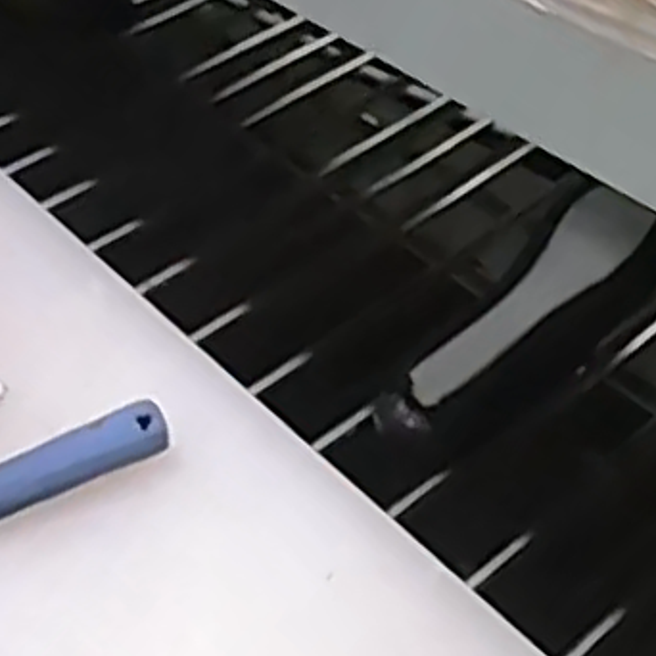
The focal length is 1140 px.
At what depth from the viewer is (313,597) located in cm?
57.7

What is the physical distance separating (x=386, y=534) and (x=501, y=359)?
14.7 centimetres

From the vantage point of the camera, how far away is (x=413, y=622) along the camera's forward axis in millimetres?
581

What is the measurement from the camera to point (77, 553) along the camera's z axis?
23.27 inches

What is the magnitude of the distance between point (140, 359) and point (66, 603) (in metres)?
0.167

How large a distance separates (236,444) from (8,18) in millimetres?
571

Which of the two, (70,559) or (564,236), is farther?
(564,236)

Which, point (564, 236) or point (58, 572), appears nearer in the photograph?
point (58, 572)

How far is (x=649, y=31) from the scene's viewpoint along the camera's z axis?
0.365 meters

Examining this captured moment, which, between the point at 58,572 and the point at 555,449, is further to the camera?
the point at 555,449

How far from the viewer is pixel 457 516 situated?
67.2 centimetres

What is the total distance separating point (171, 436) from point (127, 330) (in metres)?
0.104

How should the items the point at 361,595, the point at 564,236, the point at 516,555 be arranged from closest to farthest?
the point at 361,595
the point at 516,555
the point at 564,236

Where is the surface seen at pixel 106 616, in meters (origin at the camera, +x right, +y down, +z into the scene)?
(-0.109, 0.142, 0.565)

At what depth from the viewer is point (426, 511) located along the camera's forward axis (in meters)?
0.675

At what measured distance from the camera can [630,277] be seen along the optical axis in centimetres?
70.6

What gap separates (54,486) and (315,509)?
0.458ft

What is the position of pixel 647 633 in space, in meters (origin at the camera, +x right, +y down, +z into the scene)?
(0.168, 0.161, 0.620)

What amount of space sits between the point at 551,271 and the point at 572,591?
194mm

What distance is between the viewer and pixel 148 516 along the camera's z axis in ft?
1.984

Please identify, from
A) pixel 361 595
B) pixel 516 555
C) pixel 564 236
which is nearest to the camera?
pixel 361 595

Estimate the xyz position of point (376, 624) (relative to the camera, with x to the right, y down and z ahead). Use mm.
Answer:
(24, 147, 577)

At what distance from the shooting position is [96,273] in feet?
2.433
